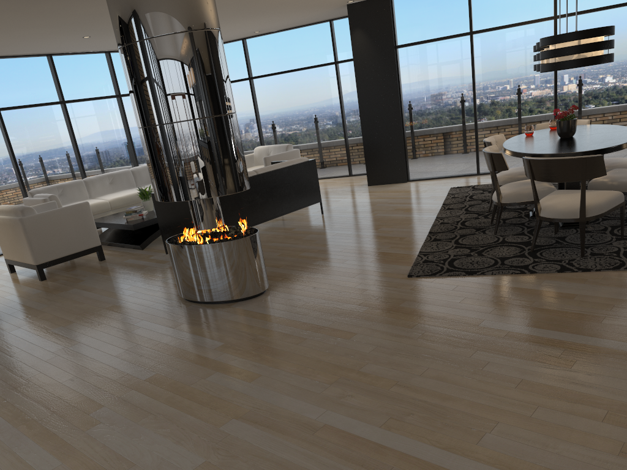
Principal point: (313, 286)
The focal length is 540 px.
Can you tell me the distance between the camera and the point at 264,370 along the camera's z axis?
10.8 ft

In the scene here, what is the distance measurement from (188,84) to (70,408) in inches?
93.6

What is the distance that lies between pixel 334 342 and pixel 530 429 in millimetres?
1425

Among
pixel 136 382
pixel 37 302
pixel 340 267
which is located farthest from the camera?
pixel 37 302

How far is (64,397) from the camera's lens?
335 centimetres

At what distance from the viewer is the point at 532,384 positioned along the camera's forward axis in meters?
2.70

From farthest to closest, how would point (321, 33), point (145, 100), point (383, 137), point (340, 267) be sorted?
1. point (321, 33)
2. point (383, 137)
3. point (340, 267)
4. point (145, 100)

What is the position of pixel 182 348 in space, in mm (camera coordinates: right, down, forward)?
(-916, 433, 3787)

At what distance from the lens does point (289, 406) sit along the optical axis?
286cm

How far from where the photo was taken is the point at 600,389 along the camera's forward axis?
101 inches

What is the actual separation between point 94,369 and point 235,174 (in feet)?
5.83

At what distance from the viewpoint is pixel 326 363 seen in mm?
3245

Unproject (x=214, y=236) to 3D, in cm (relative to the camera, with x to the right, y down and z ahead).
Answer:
(-82, -42, 447)

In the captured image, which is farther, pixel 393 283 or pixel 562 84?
pixel 562 84

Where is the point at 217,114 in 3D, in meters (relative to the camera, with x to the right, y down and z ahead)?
(-0.72, -1.29, 4.05)

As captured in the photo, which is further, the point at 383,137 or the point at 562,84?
the point at 383,137

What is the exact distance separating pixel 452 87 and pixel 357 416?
679 centimetres

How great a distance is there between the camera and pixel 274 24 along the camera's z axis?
8.92 metres

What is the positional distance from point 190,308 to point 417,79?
5.61 metres

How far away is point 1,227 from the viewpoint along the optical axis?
645cm

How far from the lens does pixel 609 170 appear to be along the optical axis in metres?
5.34

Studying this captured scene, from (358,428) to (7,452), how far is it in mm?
1854

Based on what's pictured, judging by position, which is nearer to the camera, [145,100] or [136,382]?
[136,382]
